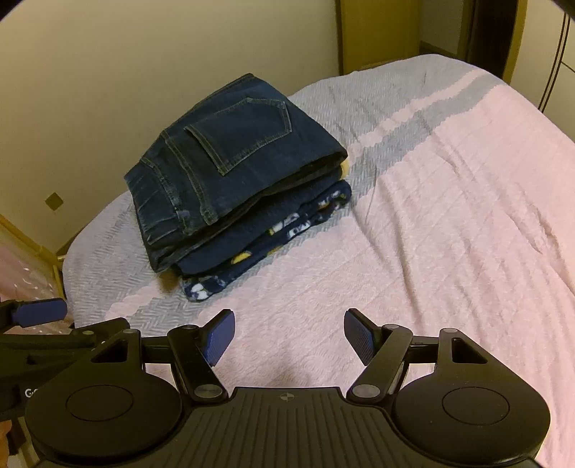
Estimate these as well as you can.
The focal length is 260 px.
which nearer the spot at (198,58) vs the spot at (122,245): the spot at (122,245)
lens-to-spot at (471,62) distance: 2169 millimetres
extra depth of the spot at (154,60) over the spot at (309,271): 560 millimetres
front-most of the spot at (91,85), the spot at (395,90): the spot at (395,90)
